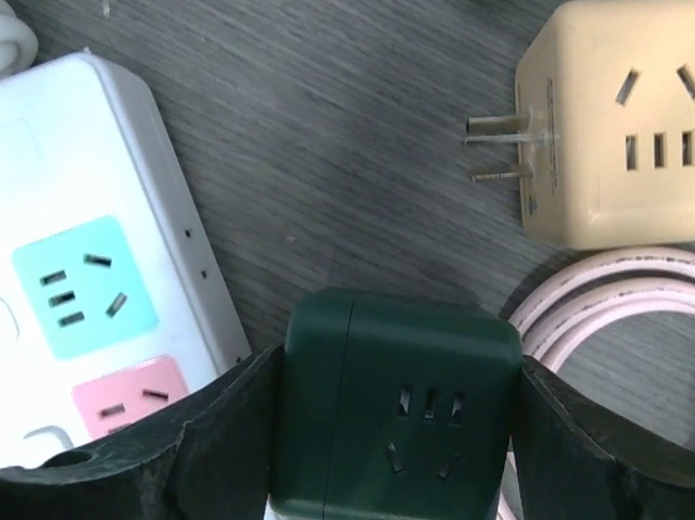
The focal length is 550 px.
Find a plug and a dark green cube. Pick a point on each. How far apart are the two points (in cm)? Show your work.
Plug: pixel (657, 126), depth ~ 12.1 cm
Dark green cube: pixel (399, 390), depth ~ 12.9 cm
Offset across the image ~ 8.4 cm
Depth offset = 12.9 - 12.1 = 0.8 cm
Straight-line distance = sqrt(offset across the image**2 + depth offset**2) = sqrt(8.4**2 + 0.8**2) = 8.4 cm
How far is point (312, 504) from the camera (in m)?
0.130
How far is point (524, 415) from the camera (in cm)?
12.6
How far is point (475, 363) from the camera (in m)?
0.129
